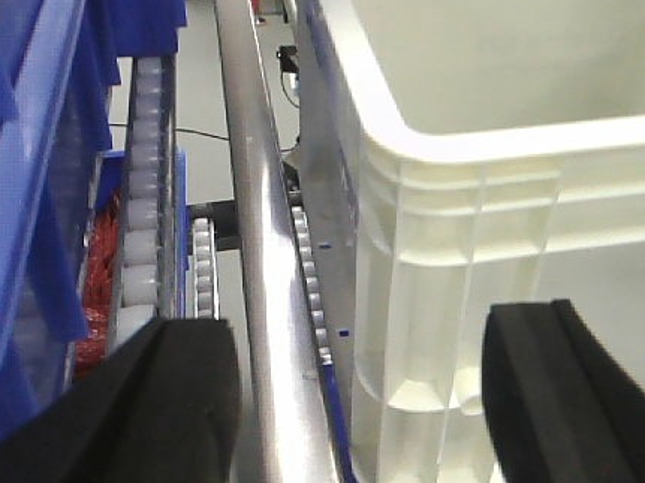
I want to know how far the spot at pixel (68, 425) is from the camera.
8.9 centimeters

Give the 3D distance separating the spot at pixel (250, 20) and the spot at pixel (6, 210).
49.4 centimeters

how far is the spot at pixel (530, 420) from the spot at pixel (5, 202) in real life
26.4 centimeters

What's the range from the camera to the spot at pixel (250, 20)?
74.3 centimeters

